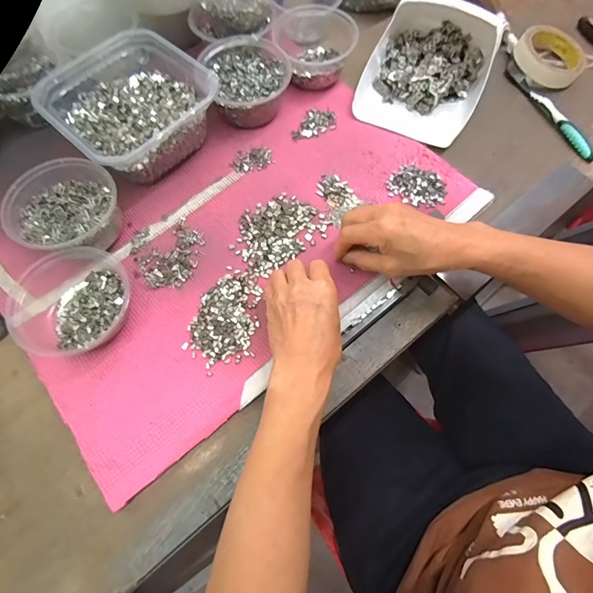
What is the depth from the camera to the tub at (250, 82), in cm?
48.7
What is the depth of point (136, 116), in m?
0.426
